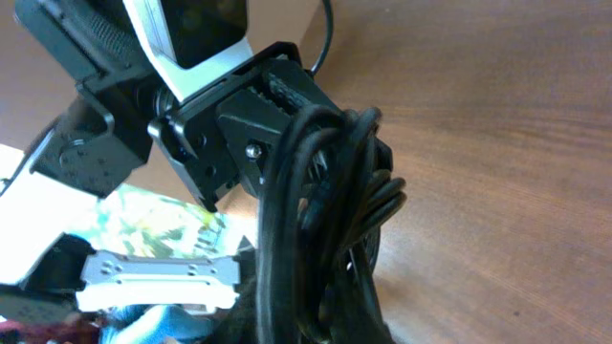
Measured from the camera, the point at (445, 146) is 18.1in away.
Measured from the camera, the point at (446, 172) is 17.5in away.
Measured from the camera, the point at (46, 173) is 9.0in away.
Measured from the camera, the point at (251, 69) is 6.9in away.
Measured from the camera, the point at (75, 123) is 8.8in away.
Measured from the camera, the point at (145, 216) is 97.7in away.
